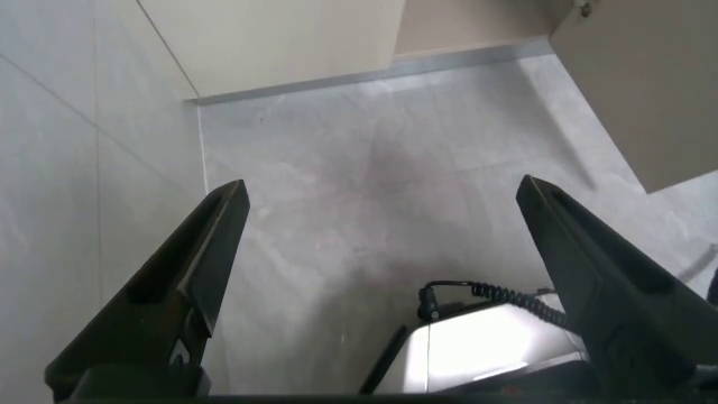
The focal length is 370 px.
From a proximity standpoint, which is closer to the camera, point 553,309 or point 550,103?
point 553,309

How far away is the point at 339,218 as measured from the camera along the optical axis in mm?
799

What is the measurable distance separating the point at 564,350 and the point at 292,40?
656 millimetres

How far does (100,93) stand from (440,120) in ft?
2.27

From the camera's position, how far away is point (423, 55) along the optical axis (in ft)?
2.60

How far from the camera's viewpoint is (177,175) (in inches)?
24.37

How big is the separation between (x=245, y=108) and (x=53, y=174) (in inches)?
21.60

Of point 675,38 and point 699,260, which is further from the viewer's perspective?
point 699,260

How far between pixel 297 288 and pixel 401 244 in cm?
23.7

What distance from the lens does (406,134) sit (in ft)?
2.86

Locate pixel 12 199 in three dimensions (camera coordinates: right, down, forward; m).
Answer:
(-0.275, -0.006, 0.287)

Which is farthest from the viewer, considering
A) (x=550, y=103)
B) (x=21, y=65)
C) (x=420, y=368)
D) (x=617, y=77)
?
(x=550, y=103)

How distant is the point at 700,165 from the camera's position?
2.006ft

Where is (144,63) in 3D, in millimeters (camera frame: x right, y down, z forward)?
(-320, -213, 539)

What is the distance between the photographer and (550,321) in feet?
1.67

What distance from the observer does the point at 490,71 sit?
939 millimetres

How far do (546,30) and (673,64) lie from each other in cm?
29.2

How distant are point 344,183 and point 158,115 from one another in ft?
1.28

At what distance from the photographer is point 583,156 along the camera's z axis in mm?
887

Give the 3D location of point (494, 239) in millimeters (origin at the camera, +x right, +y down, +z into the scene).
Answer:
(301, 74, 813)

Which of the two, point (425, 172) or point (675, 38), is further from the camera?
point (425, 172)

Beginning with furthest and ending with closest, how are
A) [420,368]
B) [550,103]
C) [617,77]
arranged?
[550,103], [617,77], [420,368]

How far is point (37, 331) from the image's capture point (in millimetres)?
296
